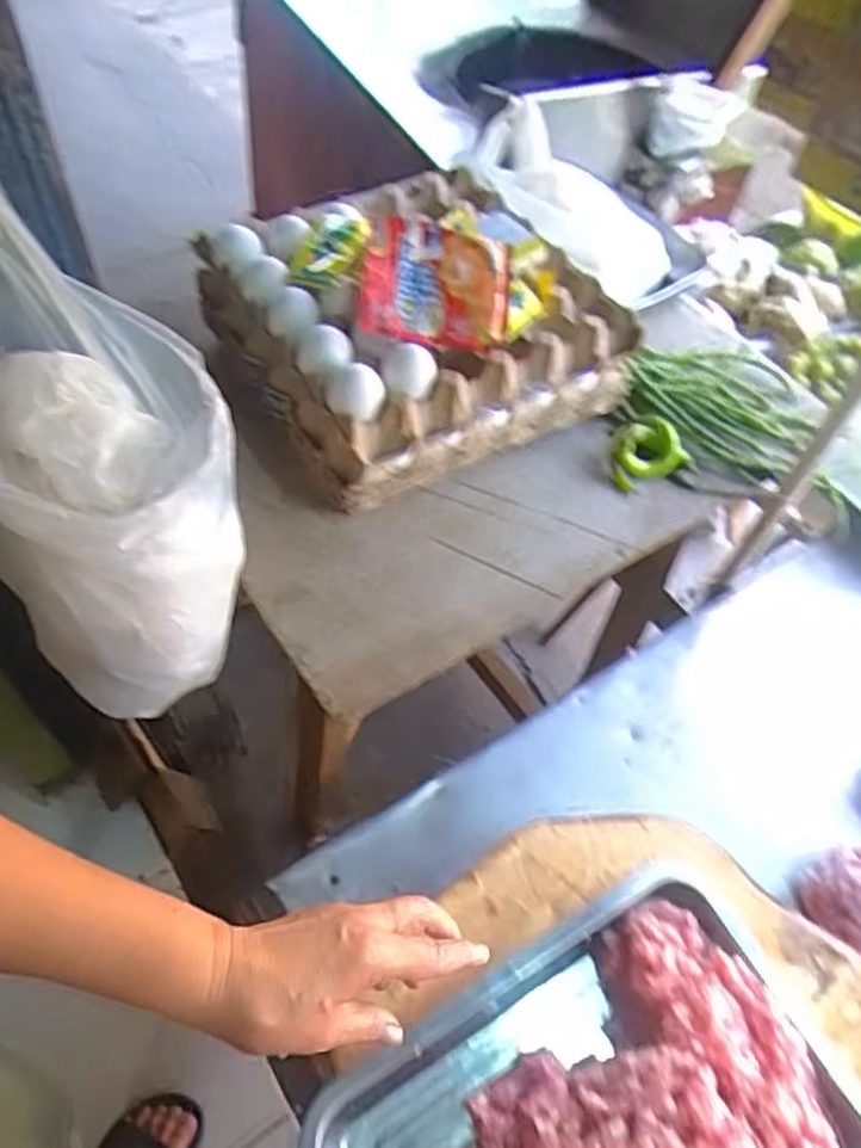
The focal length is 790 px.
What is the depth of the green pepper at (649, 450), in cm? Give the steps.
Opposite edges: (610, 477), (684, 449)
Actual span ≈ 7.3 cm
Span in pixels = √((684 - 610)² + (477 - 449)²) = 79 px
Depth = focal length × actual span / span in pixels = 790 × 7.3 / 79 = 73.0 cm
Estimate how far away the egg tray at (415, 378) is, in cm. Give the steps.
Opposite edges: (262, 415), (594, 279)
Actual span ≈ 32.0 cm
Span in pixels = √((594 - 262)² + (415 - 279)²) = 359 px
Depth = focal length × actual span / span in pixels = 790 × 32.0 / 359 = 70.4 cm
